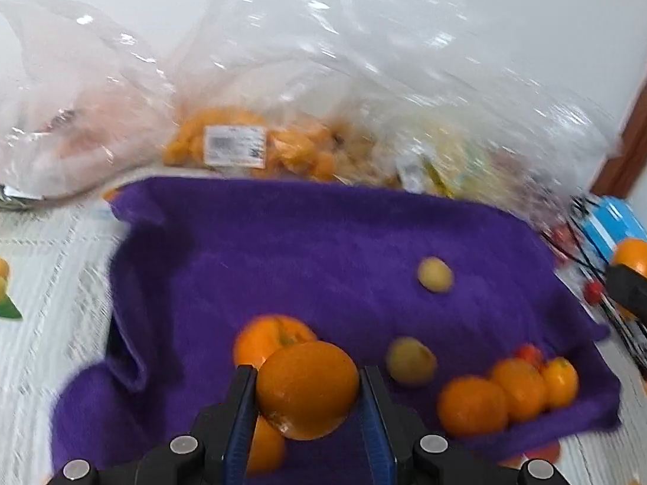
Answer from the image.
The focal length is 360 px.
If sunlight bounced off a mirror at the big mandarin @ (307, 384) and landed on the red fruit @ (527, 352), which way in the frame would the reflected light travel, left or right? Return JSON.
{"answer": "right"}
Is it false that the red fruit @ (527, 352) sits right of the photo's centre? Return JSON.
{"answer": "no"}
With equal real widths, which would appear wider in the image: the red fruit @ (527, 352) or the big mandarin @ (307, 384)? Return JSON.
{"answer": "the big mandarin"}
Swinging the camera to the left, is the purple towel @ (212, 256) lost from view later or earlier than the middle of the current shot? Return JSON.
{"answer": "later"}
